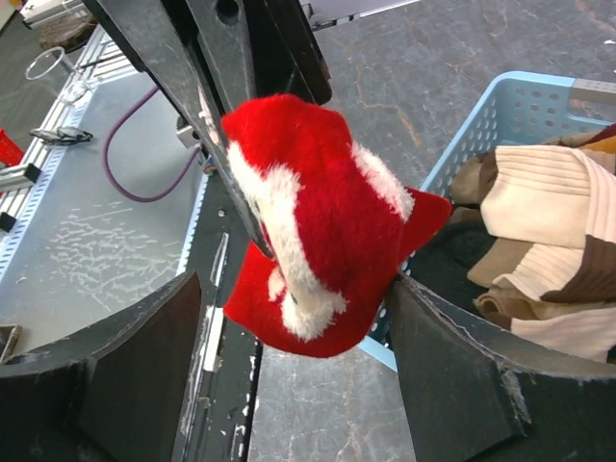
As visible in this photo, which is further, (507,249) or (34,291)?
(34,291)

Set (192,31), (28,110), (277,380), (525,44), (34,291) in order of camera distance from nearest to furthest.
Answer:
(192,31) → (277,380) → (525,44) → (34,291) → (28,110)

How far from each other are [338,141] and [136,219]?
542 mm

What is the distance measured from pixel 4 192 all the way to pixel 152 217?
413 millimetres

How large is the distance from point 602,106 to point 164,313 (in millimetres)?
409

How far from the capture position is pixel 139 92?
78.9cm

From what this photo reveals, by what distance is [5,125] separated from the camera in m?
3.018

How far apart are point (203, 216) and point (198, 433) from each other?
26.6 centimetres

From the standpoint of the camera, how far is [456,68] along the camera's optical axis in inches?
21.13

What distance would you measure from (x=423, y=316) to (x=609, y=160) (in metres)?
0.325

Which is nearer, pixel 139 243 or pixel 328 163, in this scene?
pixel 328 163

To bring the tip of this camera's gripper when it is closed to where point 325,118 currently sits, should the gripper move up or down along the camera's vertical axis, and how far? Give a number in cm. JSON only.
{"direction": "up", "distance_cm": 4.9}

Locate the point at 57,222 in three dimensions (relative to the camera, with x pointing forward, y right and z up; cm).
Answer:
(66.1, -40.7, 1.3)

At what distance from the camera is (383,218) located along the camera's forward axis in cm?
11.7

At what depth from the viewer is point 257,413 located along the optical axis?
39.3cm

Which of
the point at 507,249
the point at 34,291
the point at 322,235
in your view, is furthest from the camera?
the point at 34,291

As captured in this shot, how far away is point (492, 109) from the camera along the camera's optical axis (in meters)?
0.405

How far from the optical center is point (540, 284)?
0.991 feet

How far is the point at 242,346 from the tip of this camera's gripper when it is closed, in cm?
31.1

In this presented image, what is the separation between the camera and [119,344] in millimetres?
81

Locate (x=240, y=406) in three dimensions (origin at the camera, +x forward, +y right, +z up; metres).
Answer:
(0.402, -0.066, -0.171)

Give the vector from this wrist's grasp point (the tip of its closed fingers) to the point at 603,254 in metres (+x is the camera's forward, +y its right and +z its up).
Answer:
(0.111, 0.188, 0.003)

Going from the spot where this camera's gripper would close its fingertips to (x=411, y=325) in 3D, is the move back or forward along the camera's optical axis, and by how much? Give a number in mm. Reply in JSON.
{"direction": "back", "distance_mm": 35}

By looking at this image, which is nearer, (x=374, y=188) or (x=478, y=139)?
(x=374, y=188)

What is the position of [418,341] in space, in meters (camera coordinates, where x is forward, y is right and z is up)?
(0.109, 0.029, -0.029)

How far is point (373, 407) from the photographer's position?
1.188 feet

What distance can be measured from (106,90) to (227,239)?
54.2cm
